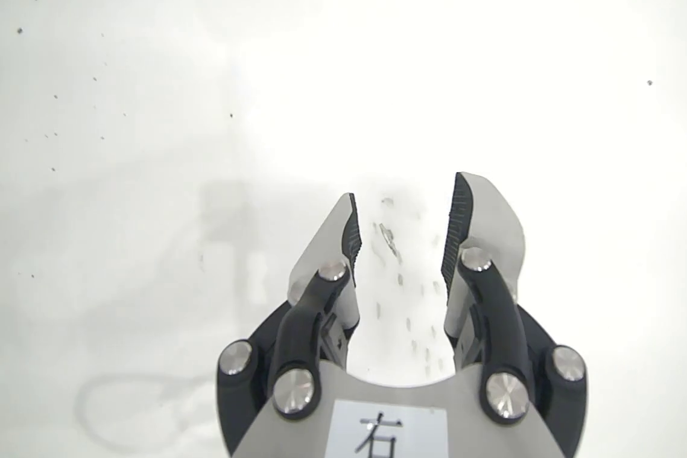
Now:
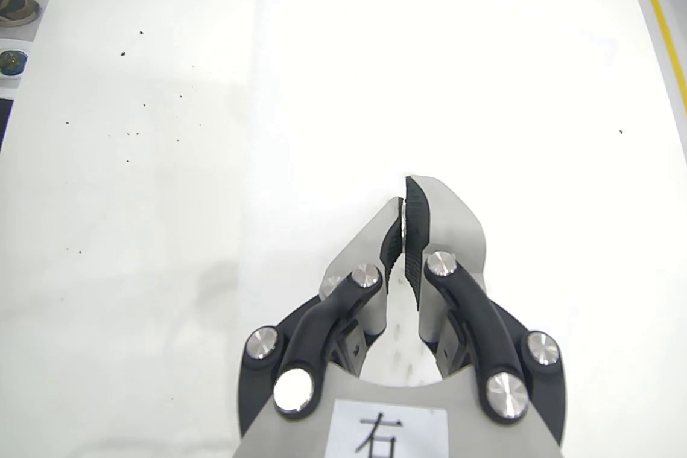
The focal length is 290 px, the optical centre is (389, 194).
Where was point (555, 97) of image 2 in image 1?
[577, 40]
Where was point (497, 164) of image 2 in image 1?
[497, 136]
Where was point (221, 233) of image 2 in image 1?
[175, 244]
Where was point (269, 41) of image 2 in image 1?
out of view
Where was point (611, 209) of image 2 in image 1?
[624, 181]
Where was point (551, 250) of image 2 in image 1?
[550, 233]
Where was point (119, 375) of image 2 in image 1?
[105, 388]
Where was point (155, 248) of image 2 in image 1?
[107, 265]
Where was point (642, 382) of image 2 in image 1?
[626, 356]
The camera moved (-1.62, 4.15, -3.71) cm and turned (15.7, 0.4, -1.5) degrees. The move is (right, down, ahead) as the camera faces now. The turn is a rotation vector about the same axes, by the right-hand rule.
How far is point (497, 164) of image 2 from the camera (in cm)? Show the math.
In image 1: (497, 136)
Lens distortion: small
Without the rotation = (497, 136) rotated by (-15.7, -0.4, 1.5) degrees = (493, 219)
Shift in y = 219 - 164 = 55 px
Pixels from centre = 219 - 194 = 25 px
Depth = (focal length * move down - pixels from centre * move ahead) / shift = (290 * 4.15 - 25 * (-3.71)) / 55 = (1203.5 - (-92.75)) / 55 = 1296.25 / 55 = 23.6 cm
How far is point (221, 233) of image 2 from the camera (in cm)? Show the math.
In image 1: (175, 244)
Lens distortion: too large to triangulate
Depth by eye ~ 18.0 cm
